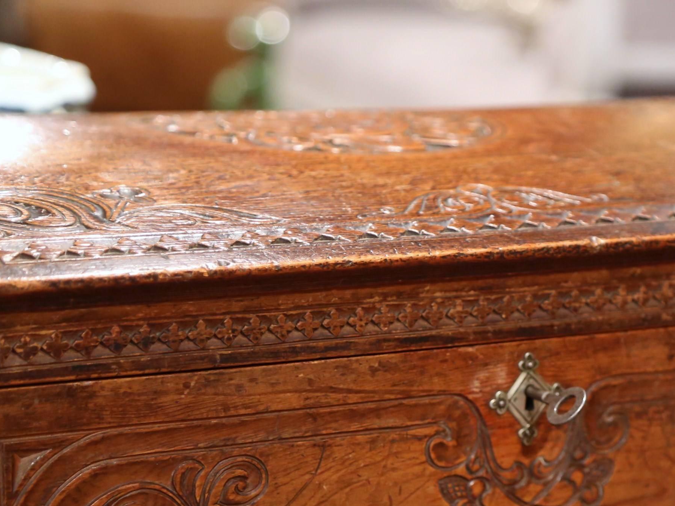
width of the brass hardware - 0.05 meters
